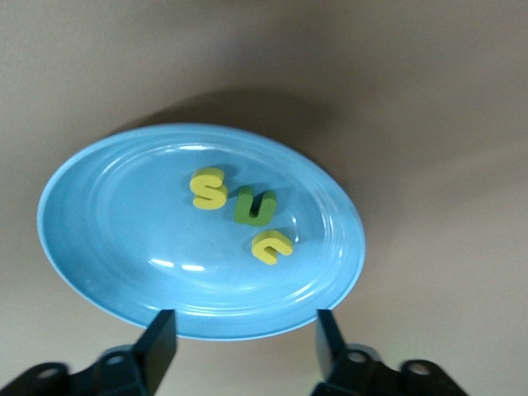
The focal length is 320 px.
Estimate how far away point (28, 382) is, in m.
0.10
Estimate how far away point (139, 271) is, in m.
0.23
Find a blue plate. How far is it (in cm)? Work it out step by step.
Location: (108, 223)
Endpoints: (43, 191), (360, 272)
Size in the image = √((360 − 43)² + (272 − 191)²) = 327 px
Real size ≈ 18.5 cm
Depth = focal length × real size ÷ size in the image = 320 × 18.5 ÷ 327 = 18.1 cm
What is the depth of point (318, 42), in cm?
14.0
